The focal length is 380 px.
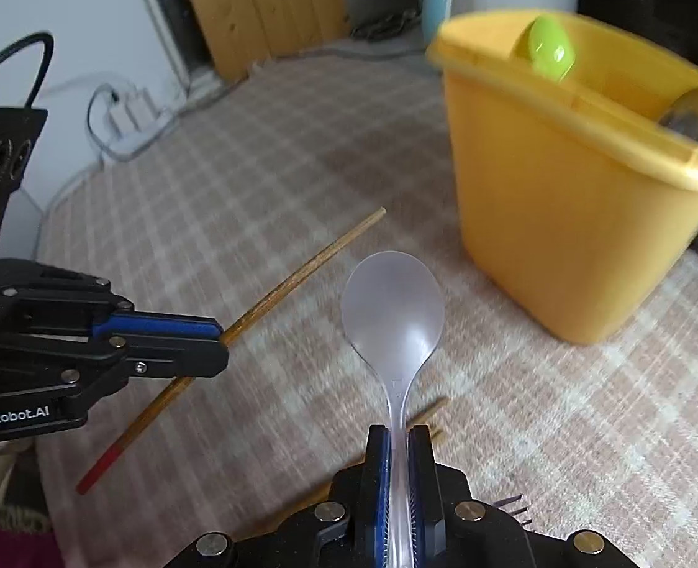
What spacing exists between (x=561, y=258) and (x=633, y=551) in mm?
145

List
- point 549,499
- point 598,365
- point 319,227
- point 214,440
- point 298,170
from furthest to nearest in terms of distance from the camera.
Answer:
point 298,170
point 319,227
point 214,440
point 598,365
point 549,499

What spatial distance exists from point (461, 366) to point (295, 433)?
9.2 centimetres

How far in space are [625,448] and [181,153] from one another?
0.49 meters

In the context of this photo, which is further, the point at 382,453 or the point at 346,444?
the point at 346,444

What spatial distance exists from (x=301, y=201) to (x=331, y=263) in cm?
7.4

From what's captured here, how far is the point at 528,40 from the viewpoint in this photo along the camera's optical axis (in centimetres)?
16.0

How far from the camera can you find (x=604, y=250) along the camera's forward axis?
0.399ft

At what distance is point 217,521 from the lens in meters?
0.16

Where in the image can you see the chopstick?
(307, 273)

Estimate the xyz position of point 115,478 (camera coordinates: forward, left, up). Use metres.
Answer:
(0.185, 0.153, -0.113)

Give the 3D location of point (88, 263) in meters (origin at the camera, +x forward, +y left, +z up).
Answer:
(0.327, 0.269, 0.031)

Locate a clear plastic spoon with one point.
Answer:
(394, 311)

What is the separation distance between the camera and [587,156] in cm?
10.3

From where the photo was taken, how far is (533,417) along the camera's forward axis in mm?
161

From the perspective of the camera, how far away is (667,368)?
0.509ft

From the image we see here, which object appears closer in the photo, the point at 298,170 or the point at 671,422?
the point at 671,422

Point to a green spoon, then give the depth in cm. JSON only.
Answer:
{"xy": [549, 53], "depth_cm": 15.9}

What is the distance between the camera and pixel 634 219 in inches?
3.98

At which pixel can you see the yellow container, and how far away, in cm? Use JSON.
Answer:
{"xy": [580, 211], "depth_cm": 12.1}

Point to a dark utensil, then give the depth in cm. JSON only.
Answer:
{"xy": [692, 115], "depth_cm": 11.1}

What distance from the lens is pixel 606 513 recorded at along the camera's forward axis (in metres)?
0.12
